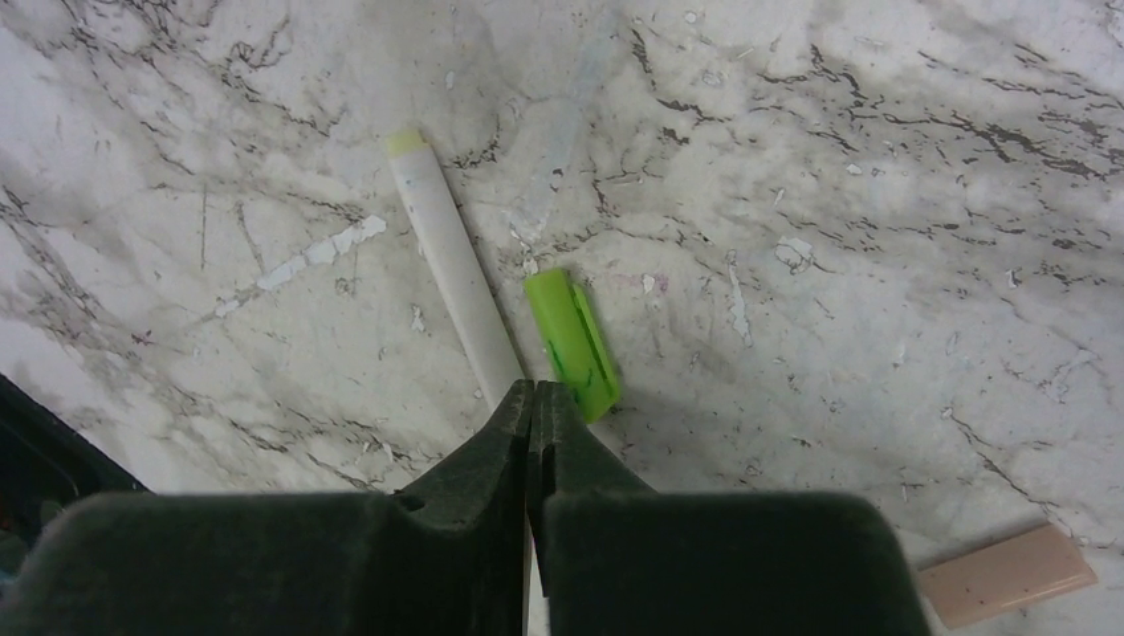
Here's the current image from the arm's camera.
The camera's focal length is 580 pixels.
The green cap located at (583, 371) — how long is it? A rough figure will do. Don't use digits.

Forty-one millimetres

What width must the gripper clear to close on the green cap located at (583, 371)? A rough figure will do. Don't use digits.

Fourteen millimetres

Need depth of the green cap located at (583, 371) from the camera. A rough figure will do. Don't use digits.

One hundred fifty-one millimetres

